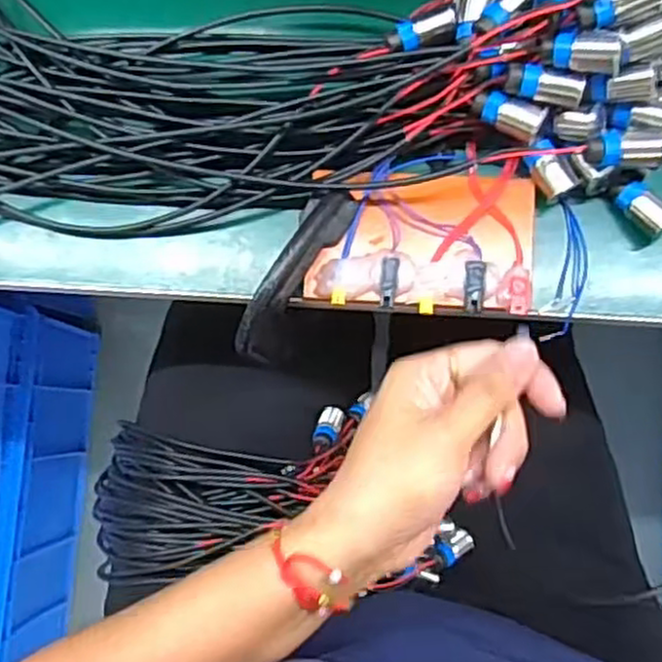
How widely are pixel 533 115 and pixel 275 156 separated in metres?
0.13

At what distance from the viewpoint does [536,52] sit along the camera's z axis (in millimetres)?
339

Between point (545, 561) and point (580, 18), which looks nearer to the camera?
point (580, 18)

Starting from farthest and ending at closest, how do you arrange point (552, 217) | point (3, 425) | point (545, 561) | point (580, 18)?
point (3, 425)
point (545, 561)
point (552, 217)
point (580, 18)

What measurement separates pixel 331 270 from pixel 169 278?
0.09 m

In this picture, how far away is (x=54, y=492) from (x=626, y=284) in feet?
2.75

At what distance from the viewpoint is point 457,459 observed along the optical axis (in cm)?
33.6

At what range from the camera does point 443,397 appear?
13.94 inches

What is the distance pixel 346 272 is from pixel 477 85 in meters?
0.11

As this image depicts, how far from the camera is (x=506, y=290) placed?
0.36m

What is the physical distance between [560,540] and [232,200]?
331mm

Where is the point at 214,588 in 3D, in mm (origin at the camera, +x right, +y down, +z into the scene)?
(-55, 121, 346)

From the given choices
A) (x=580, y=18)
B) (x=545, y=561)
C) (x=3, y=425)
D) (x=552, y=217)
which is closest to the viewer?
(x=580, y=18)

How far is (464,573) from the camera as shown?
1.595ft

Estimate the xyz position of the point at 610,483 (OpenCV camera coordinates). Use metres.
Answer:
(0.212, 0.114, 0.550)

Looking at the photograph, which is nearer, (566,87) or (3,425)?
(566,87)

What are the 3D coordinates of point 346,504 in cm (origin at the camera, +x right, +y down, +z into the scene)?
(0.7, 8.0, 33.7)

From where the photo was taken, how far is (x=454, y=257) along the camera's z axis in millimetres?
371

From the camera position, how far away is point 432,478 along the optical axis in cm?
32.9

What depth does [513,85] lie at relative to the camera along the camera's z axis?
0.34 m

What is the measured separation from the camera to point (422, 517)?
33.4 cm

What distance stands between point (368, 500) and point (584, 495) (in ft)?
0.89

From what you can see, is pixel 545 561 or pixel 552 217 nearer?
pixel 552 217
